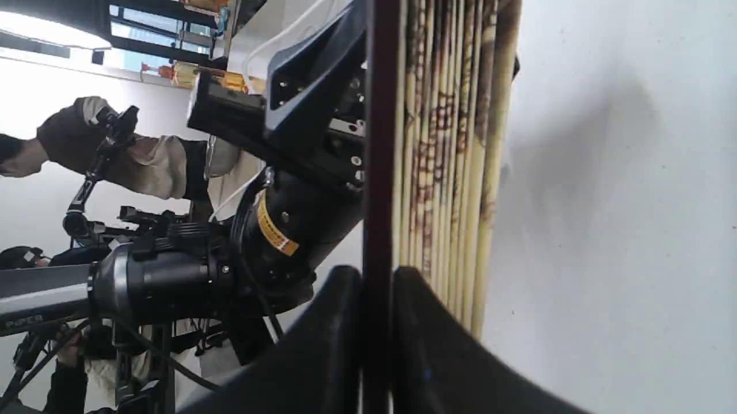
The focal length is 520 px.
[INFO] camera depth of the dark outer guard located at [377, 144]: 0.11 metres.
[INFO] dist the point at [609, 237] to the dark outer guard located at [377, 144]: 0.16 metres.
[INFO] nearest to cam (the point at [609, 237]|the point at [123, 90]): The point at [609, 237].
